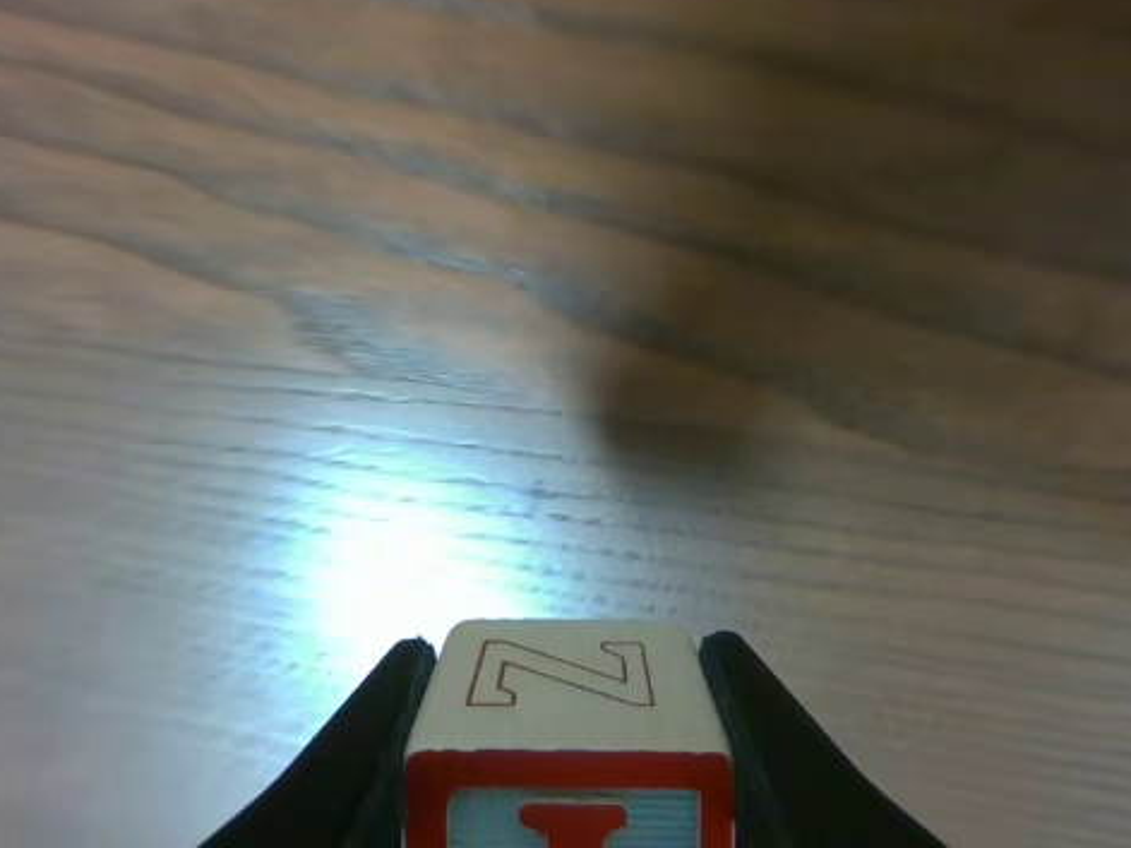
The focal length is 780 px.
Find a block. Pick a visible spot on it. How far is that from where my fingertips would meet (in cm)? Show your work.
Where the fingertips would meet: at (553, 698), depth ≈ 9.5 cm
Block: at (570, 755), depth ≈ 7.0 cm
Ahead = object depth − fingertip depth = 7.0 − 9.5 = -2.5 cm
Right of the fingertips ≈ 0.2 cm
Down from the fingertips ≈ -0.4 cm
Straight-line distance = √(ahead² + right² + down²) = √((-2.5)² + 0.2² + (-0.4)²) = 2.5 cm
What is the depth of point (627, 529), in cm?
14.1
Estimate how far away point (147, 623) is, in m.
0.16
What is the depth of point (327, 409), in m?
0.14
